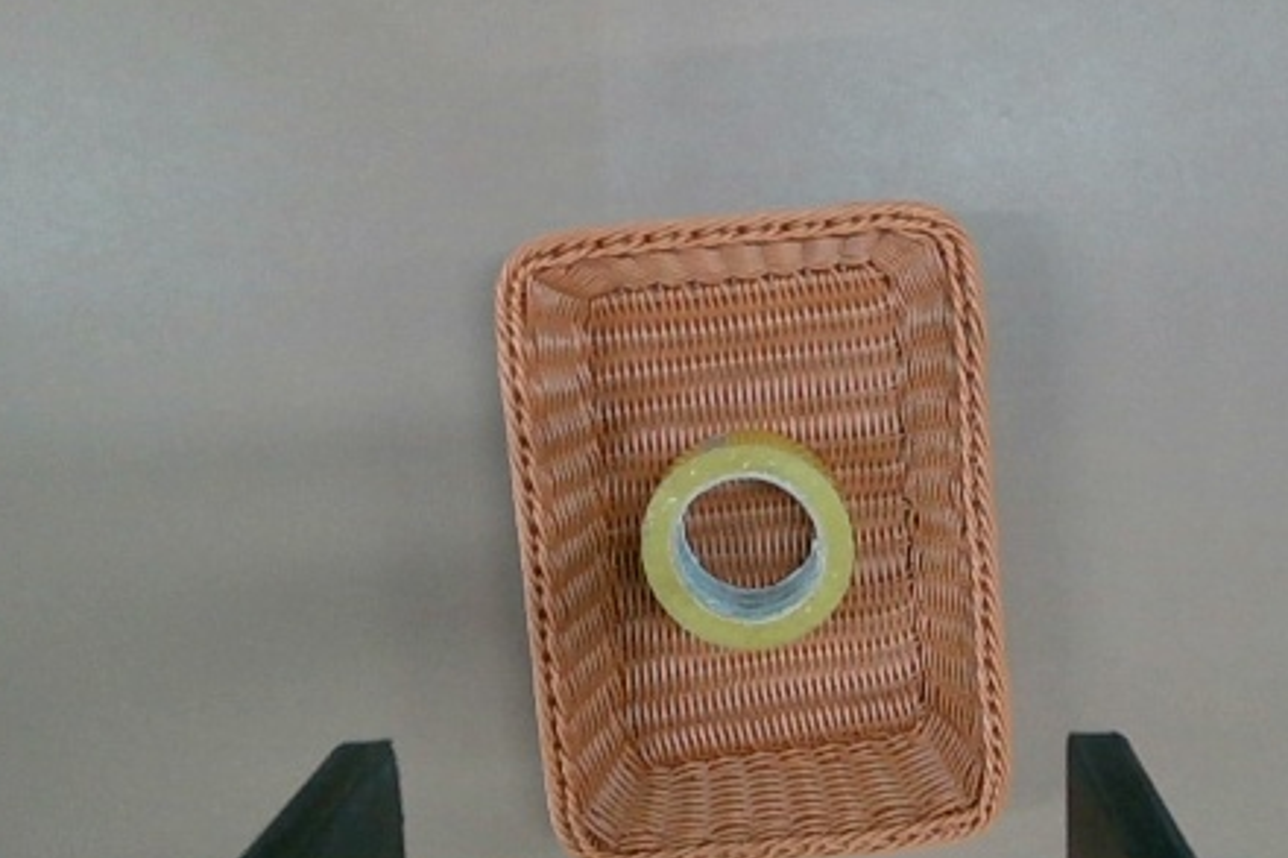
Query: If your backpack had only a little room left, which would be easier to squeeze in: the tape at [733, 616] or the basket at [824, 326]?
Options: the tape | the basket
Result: the tape
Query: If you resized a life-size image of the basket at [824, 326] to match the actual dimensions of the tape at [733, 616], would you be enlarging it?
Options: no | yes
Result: no
